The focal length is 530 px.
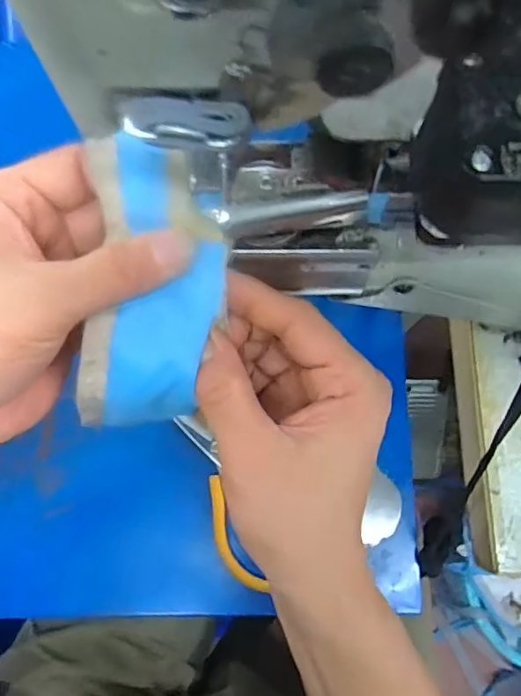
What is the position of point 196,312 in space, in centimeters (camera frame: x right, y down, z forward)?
(-2.6, -1.4, 21.5)

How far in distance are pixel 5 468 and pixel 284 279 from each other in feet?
1.100

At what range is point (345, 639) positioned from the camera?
0.739 feet

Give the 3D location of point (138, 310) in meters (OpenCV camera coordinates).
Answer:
(-0.048, -0.015, 0.211)

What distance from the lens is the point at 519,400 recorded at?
0.971ft

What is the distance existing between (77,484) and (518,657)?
2.471ft

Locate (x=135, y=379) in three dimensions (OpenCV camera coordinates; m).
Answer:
(-0.051, 0.013, 0.218)

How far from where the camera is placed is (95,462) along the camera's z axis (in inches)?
18.91

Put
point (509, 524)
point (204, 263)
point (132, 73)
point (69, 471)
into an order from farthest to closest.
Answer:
point (69, 471) > point (509, 524) > point (204, 263) > point (132, 73)

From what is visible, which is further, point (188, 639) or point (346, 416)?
point (188, 639)

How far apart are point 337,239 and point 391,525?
0.302 meters

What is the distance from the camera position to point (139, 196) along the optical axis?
0.221m

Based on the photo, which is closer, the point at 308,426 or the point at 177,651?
the point at 308,426

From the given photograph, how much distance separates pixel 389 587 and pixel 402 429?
0.129m

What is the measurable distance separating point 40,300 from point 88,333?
2.7 centimetres

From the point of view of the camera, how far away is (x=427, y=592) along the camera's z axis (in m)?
1.047

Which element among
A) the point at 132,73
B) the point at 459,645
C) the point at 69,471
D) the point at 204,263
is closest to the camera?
the point at 132,73

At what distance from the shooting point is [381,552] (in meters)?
0.444

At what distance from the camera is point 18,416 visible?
0.216 meters

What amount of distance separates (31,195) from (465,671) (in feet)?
3.772

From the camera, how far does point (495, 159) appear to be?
135 mm

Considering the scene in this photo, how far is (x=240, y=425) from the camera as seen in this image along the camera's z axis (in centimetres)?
21.3
